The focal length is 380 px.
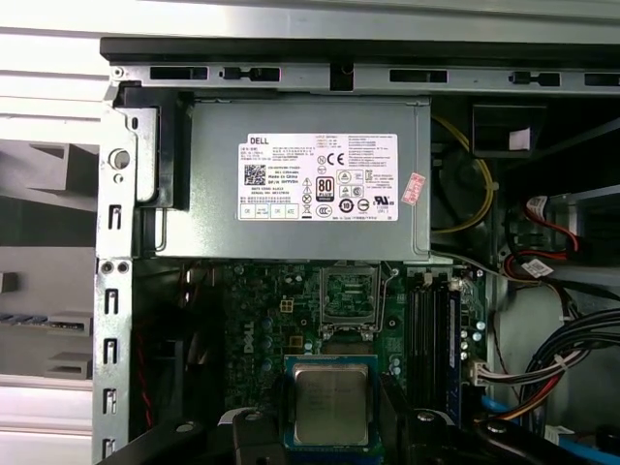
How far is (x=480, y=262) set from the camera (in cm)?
32.2

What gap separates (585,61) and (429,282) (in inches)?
7.19

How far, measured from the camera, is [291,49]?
0.174m

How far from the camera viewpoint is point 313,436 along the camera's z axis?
152 millimetres

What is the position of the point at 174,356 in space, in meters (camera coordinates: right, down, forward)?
(-0.066, 0.058, 0.185)

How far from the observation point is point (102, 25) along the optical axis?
0.351 metres

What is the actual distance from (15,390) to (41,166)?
201 mm

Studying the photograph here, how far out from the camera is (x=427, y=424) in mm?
105

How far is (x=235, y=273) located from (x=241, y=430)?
23.5cm

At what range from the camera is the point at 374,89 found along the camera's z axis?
0.585 ft

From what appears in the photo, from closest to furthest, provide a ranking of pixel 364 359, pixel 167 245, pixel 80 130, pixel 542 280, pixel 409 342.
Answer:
pixel 364 359
pixel 167 245
pixel 542 280
pixel 409 342
pixel 80 130

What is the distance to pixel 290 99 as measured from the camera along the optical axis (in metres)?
0.186

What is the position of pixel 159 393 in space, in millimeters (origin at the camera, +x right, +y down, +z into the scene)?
(-73, 76, 184)

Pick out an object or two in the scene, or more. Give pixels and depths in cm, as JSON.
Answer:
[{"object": "socket", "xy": [349, 294], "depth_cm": 32.5}, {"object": "motherboard", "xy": [263, 330], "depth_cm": 32.5}, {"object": "cpu", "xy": [331, 401], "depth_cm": 15.2}]

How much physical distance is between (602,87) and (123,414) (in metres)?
0.267

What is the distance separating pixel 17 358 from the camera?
0.335 metres

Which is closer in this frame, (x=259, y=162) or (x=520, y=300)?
(x=259, y=162)

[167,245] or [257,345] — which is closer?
[167,245]
